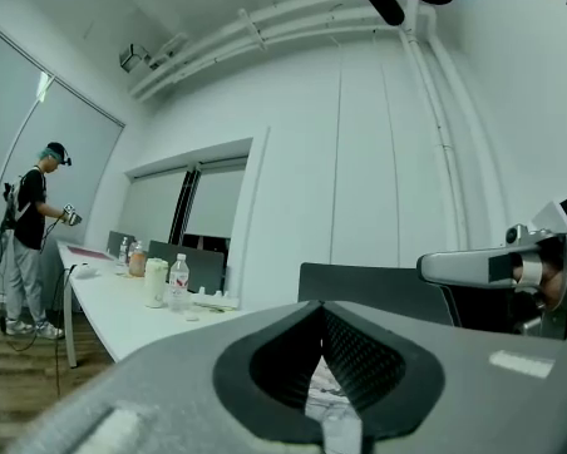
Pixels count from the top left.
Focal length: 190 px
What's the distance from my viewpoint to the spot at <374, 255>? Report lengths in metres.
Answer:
0.775 metres
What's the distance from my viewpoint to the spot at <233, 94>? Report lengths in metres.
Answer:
1.547 metres
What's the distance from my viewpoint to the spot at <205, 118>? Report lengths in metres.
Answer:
1.632 metres
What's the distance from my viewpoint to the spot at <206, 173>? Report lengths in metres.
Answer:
1.671 metres
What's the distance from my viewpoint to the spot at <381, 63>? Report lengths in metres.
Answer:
0.967 metres
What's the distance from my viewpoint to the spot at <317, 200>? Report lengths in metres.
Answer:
0.949 metres
